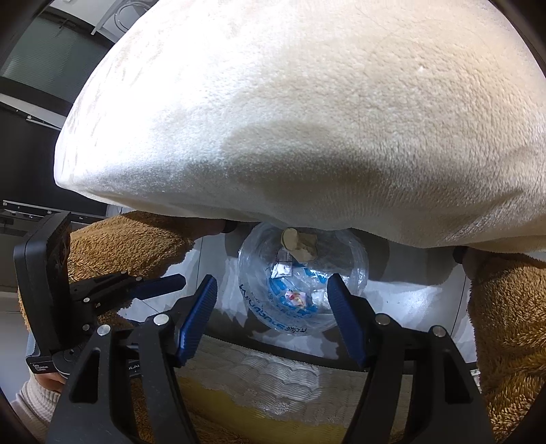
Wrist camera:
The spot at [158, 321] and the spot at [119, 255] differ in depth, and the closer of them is the spot at [158, 321].
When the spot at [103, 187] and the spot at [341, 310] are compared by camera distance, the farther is the spot at [103, 187].
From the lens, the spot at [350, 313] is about 8.2 cm away.
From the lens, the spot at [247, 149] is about 8.7 cm away.
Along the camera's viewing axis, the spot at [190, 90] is 8.7 cm out.
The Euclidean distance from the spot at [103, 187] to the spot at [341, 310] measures 25.9 cm.
